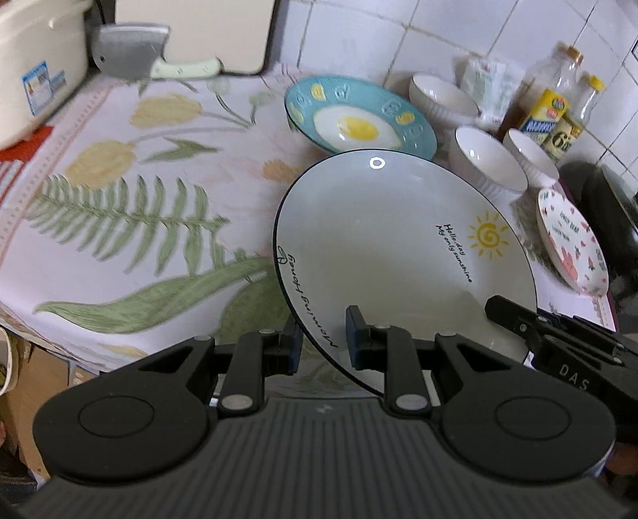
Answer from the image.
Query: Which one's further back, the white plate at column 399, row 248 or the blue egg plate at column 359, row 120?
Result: the blue egg plate
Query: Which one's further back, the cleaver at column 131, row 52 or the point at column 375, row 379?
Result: the cleaver at column 131, row 52
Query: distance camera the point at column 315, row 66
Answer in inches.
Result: about 17.5 inches
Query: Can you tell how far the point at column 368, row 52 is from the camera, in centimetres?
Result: about 41.7 centimetres
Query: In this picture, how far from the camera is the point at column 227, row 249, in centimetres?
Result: about 27.3 centimetres
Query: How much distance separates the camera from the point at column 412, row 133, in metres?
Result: about 0.390 metres
